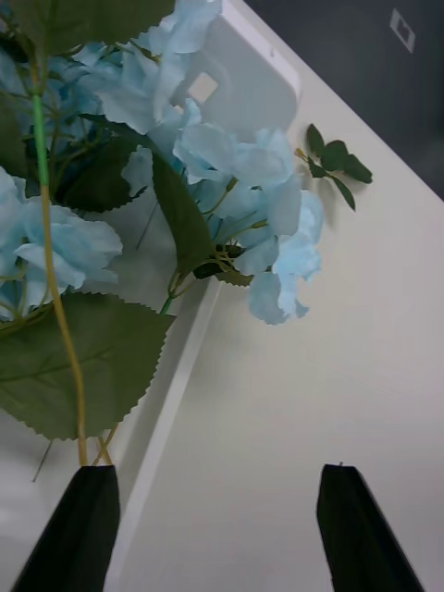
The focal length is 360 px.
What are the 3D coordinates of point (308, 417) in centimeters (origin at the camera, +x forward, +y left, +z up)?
(38.9, -9.5, -13.1)

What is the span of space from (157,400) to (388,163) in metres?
0.469

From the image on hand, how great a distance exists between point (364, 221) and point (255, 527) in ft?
1.245

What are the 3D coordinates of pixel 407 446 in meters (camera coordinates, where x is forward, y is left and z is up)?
(0.480, -0.250, -0.201)

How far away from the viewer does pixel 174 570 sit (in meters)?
0.295

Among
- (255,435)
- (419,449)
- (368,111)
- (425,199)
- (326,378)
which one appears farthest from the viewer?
(368,111)

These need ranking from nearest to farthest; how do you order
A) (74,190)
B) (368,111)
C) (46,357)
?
(46,357), (74,190), (368,111)

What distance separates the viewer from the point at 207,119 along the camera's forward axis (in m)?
0.288

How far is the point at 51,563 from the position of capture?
0.271ft

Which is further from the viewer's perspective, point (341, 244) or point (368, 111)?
point (368, 111)

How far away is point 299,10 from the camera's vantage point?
62.53 inches

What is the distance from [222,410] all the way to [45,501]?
0.507 ft

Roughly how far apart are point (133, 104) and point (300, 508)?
1.281 feet

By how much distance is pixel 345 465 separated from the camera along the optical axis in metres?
0.414

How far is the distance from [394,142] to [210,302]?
2.041 metres

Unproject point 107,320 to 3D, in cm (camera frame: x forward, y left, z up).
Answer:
(20.1, 6.2, -1.3)

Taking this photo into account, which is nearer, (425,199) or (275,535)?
(275,535)

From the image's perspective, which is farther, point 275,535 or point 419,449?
point 419,449

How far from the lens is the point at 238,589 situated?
32.5 centimetres

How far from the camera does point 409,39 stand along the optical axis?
82.63 inches

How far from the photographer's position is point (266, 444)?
0.356 meters

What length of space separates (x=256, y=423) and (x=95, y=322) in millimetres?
214

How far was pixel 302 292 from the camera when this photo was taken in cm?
40.2
